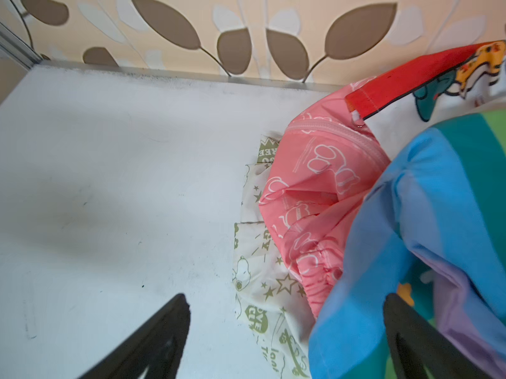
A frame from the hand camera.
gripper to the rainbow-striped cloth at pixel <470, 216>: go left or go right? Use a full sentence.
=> To grasp the rainbow-striped cloth at pixel <470, 216>, the jaws have to slide right.
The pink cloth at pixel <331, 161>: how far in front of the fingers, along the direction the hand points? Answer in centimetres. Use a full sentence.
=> Along the gripper's pointing direction, the pink cloth at pixel <331, 161> lies ahead of the fingertips by 15.7 cm.
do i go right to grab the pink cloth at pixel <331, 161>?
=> Yes
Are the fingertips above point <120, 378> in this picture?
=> Yes.
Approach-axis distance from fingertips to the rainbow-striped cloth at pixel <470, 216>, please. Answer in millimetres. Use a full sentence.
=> The approach-axis offset between the TCP and the rainbow-striped cloth at pixel <470, 216> is 45 mm.
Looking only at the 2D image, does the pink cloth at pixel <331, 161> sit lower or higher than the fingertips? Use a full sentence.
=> In the 2D image, the pink cloth at pixel <331, 161> appears higher than the fingertips.
